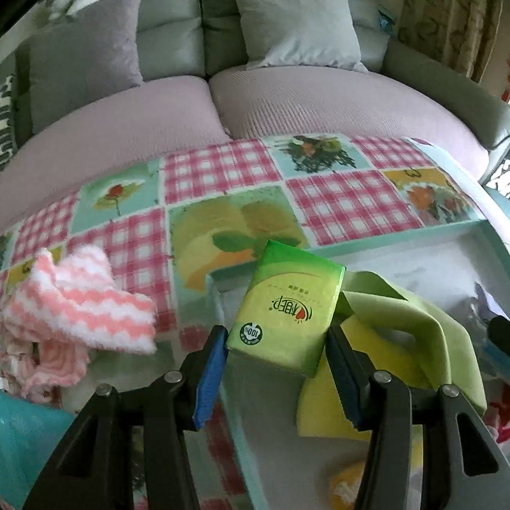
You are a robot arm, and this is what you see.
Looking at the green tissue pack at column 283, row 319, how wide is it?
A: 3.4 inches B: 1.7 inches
B

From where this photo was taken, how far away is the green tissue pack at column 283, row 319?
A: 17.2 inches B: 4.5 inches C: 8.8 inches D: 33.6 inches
B

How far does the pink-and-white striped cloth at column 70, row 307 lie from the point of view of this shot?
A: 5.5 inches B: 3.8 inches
B

